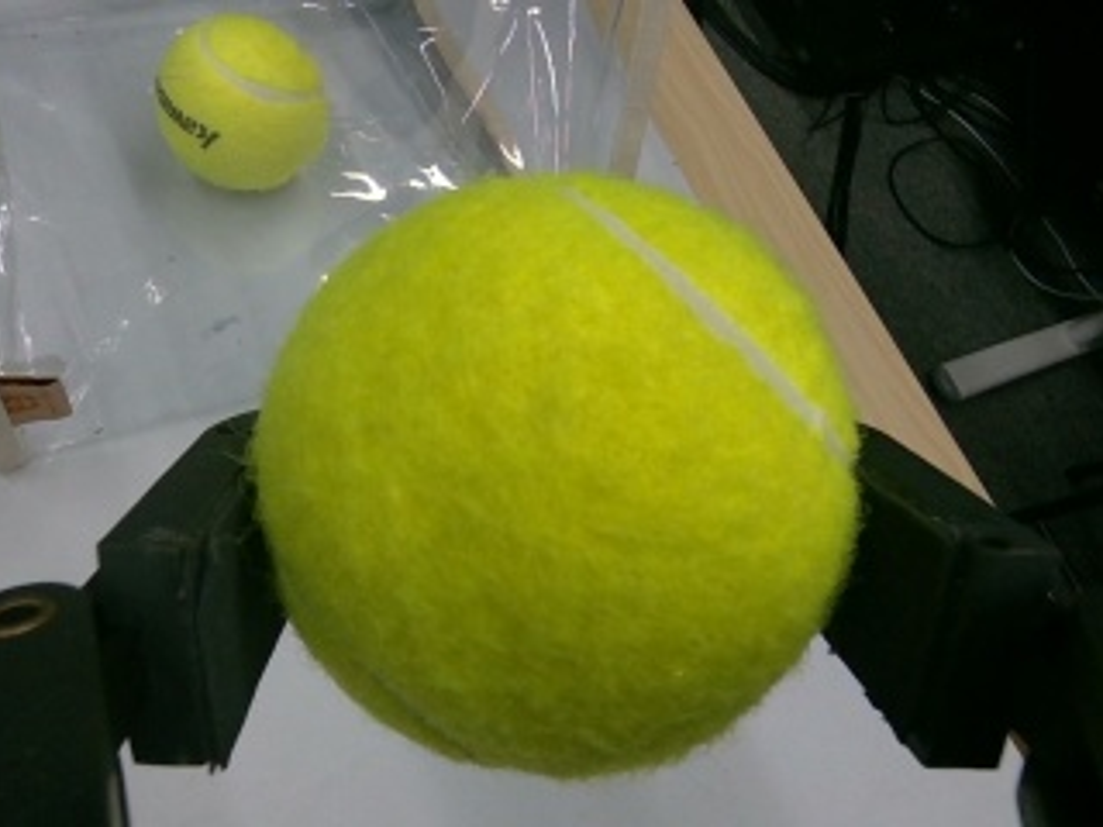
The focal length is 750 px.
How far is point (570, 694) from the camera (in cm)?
6.5
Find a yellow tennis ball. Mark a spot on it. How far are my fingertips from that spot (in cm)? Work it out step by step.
Where the fingertips would meet: pixel (533, 456), depth ≈ 11.2 cm
Yellow tennis ball: pixel (556, 466), depth ≈ 6.2 cm
Ahead = object depth - fingertip depth = 6.2 - 11.2 = -5.0 cm
Right of the fingertips ≈ -0.2 cm
Down from the fingertips ≈ -0.2 cm
Straight-line distance = √(ahead² + right² + down²) = √((-5.0)² + (-0.2)² + (-0.2)²) = 5.0 cm
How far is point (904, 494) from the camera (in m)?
0.08
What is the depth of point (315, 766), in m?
0.25
